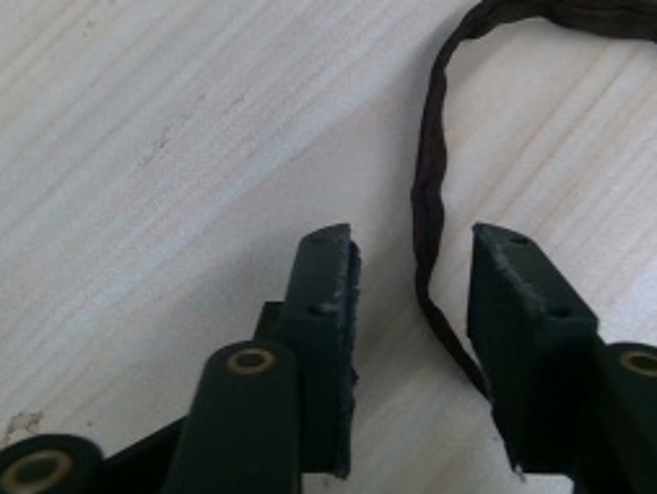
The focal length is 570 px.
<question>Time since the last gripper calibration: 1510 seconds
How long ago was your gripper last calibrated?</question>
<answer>It was last calibrated 1510 seconds ago.</answer>
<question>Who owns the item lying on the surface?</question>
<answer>Can't tell from the photo</answer>
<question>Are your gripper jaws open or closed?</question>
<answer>Open</answer>
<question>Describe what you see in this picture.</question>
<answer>A thin, dark fabric-like strap curves across a pale wood-grain surface, with the two black jaws of a gripper in the foreground.</answer>
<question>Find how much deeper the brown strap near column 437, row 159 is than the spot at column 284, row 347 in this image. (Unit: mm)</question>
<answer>48 mm</answer>
